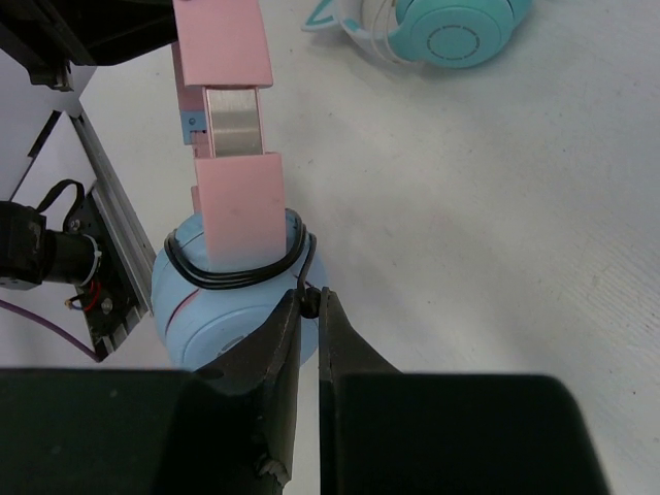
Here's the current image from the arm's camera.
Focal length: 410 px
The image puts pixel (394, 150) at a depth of 12.5 inches.
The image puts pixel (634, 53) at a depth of 9.5 inches.
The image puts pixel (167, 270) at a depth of 6.7 inches.
